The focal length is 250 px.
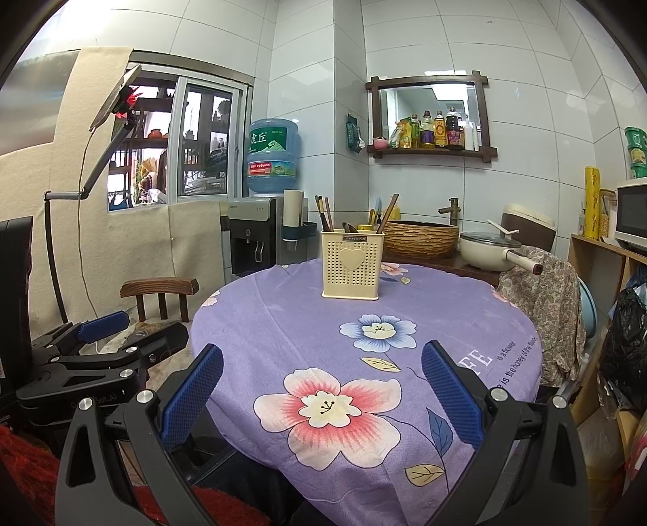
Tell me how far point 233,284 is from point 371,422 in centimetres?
55.3

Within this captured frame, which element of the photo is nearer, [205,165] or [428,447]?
[428,447]

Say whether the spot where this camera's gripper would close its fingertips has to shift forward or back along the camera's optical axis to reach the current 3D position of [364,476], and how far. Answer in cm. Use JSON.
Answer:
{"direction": "forward", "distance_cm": 4.4}

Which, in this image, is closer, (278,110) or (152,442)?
(152,442)

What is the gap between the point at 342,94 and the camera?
1.10 metres

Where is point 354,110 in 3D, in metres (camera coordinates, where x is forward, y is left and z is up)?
(1.223, -0.182, 0.954)

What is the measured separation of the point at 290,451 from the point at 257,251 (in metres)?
1.07

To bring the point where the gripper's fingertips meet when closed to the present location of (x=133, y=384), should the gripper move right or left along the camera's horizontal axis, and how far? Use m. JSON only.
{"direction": "left", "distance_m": 0.086}

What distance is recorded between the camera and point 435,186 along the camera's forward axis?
126.3 cm

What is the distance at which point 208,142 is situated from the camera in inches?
46.31

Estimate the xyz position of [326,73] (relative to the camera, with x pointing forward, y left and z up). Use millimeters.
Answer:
(1030, -18, 1082)

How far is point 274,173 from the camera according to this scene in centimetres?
111.7

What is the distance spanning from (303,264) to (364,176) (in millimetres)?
855

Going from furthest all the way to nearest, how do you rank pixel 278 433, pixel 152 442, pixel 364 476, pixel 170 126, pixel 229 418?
1. pixel 170 126
2. pixel 229 418
3. pixel 278 433
4. pixel 364 476
5. pixel 152 442

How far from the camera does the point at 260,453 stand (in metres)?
0.26

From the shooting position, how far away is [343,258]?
55.8 centimetres

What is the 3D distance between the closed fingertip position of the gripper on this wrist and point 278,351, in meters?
0.26

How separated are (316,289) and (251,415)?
16.65 inches

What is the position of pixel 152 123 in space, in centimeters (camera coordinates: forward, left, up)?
(90.7, 91.2, 79.7)

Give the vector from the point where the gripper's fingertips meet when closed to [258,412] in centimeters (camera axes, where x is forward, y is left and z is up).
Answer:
(11.1, 7.4, -11.9)

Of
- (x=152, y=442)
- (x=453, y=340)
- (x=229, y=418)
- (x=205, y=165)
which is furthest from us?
(x=205, y=165)

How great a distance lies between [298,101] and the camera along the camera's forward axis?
1.17m

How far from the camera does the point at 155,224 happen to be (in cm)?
93.4

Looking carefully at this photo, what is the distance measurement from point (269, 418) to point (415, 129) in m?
1.46

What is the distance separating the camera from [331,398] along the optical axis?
26.7cm

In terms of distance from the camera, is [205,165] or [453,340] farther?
[205,165]

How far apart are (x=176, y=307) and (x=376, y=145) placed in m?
1.42
